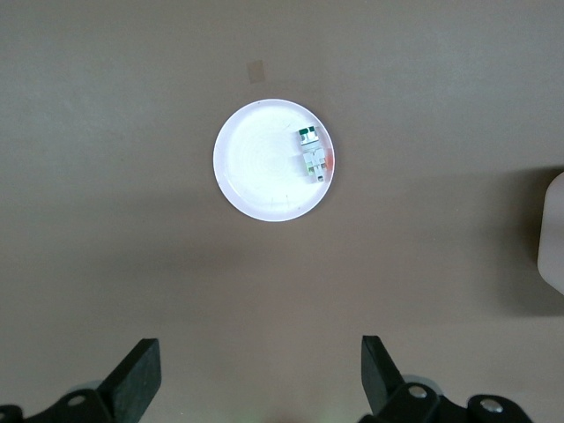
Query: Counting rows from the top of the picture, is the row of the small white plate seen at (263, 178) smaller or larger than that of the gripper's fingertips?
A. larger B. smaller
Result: B
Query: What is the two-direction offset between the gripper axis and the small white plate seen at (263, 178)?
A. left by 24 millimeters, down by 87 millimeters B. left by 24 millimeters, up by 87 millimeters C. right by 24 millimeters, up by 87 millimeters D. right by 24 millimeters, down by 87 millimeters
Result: B
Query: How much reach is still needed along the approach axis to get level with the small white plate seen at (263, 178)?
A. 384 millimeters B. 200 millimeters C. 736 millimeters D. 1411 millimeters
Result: A
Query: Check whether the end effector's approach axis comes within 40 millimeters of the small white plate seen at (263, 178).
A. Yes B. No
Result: B
